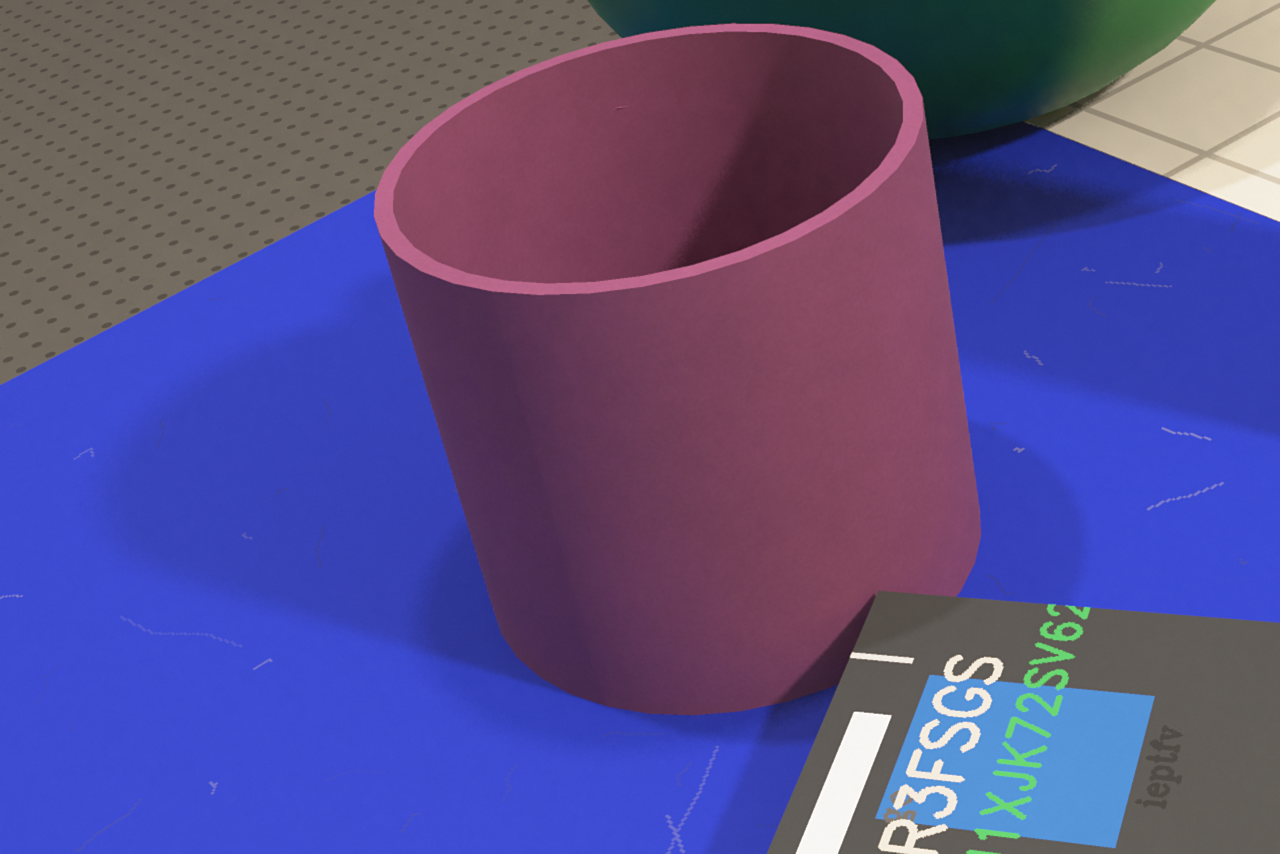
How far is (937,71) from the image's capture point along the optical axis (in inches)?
17.03

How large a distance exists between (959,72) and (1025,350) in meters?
0.063

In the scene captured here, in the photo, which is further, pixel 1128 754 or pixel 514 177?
pixel 514 177

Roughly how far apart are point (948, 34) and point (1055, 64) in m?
0.028

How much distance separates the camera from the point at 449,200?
359 mm

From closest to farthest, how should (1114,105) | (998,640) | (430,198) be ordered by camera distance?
(998,640) → (430,198) → (1114,105)

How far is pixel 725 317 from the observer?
30.2 centimetres

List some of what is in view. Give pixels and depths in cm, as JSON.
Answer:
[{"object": "mug", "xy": [702, 398], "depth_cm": 30.8}]

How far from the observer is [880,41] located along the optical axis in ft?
1.398

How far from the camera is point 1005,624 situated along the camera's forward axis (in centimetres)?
32.3

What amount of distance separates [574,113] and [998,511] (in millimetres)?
100

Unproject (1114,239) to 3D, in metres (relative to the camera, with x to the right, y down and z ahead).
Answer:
(0.096, -0.038, 0.436)

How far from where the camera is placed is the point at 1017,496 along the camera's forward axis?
37.2cm

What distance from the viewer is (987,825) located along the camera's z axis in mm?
290

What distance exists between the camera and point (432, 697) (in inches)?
14.12

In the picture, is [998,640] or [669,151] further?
[669,151]

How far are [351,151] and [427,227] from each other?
207.8 cm

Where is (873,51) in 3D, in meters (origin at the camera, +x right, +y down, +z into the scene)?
(0.037, -0.060, 0.345)
